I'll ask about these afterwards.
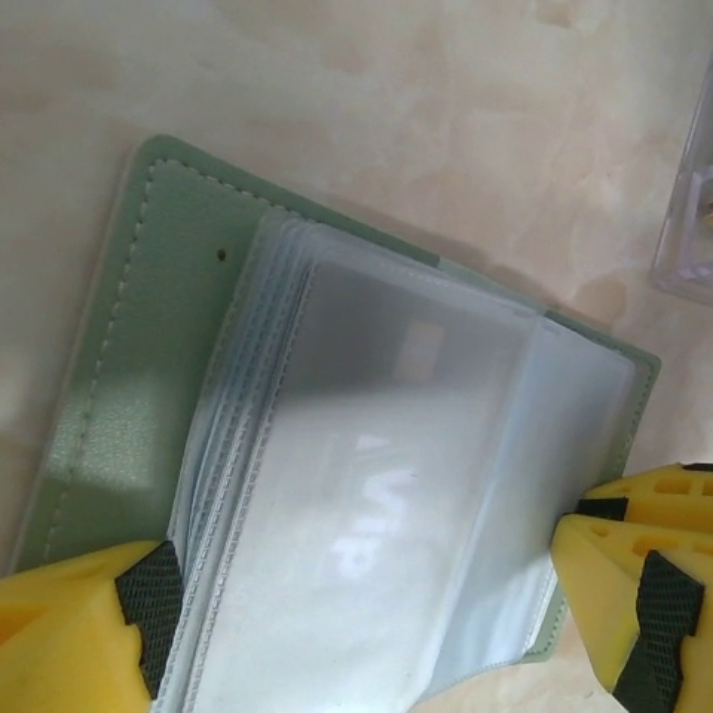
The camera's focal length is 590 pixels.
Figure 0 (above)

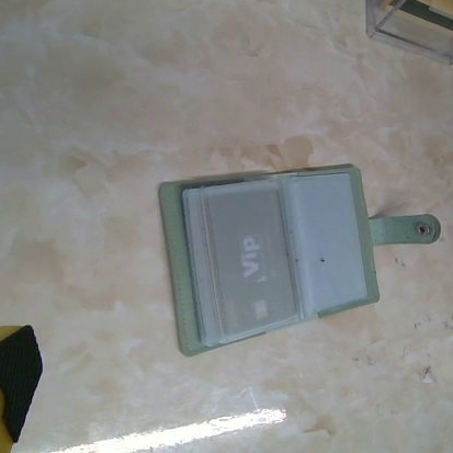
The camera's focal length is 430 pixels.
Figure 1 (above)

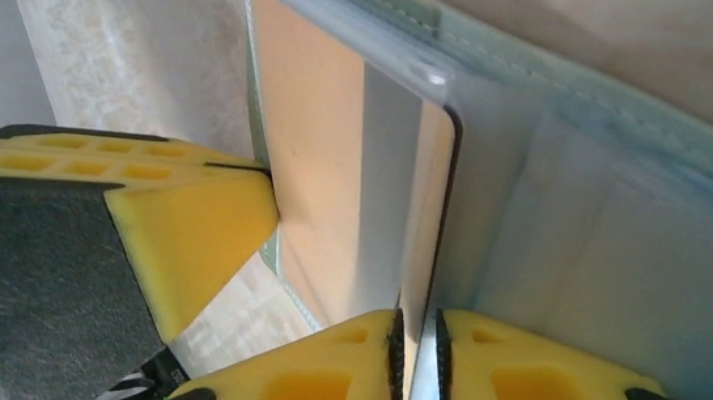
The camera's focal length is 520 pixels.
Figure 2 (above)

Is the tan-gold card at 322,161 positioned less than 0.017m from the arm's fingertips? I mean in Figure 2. nope
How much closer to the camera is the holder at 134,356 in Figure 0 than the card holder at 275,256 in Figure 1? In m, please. 0.195m
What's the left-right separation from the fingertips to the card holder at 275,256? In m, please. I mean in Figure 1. right 0.018m
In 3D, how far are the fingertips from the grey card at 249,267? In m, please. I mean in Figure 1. 0.184m
